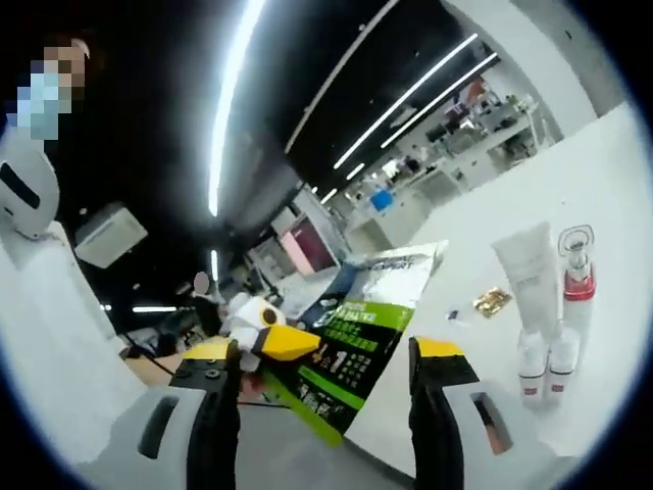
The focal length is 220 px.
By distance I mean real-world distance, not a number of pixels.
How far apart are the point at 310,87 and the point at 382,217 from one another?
85.65 inches

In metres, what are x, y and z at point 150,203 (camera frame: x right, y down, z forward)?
(-2.406, -0.595, 2.281)

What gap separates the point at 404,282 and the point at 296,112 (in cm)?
340.9

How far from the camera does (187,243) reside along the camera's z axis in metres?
3.511

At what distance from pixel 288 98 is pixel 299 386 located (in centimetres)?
323.0

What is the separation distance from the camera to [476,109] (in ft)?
8.832

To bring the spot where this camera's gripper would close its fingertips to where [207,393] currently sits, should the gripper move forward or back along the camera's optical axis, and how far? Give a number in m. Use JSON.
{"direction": "back", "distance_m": 0.070}

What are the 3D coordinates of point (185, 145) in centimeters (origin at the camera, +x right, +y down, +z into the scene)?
(-164.0, -120.3, 200.0)

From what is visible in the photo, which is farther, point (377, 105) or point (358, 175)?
point (358, 175)

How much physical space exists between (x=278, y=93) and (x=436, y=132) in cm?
330.3

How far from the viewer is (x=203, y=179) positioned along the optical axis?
102.76 inches

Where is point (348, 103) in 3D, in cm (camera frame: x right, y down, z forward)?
(46.5, -256.2, 326.6)

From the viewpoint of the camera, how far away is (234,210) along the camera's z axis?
1.032m

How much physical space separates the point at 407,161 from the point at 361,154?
115.3 centimetres

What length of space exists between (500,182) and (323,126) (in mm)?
3585

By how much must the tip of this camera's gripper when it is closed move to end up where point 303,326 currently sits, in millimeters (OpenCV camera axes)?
(-28, 16, 56)

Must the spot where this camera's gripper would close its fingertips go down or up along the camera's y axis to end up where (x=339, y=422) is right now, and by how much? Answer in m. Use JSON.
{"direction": "down", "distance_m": 0.040}

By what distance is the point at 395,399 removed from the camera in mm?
267

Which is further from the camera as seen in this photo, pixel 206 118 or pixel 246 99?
pixel 246 99

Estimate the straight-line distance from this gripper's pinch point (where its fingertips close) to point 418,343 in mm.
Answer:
52

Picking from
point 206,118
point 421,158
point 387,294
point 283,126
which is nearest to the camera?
point 387,294

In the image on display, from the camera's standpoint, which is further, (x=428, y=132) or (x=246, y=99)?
(x=428, y=132)

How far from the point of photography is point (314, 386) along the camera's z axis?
0.392ft

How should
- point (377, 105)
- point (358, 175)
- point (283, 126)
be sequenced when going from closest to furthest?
point (283, 126)
point (377, 105)
point (358, 175)

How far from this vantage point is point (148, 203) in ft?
7.403

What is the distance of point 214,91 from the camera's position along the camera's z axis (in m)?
1.648

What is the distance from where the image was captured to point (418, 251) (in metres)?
0.144
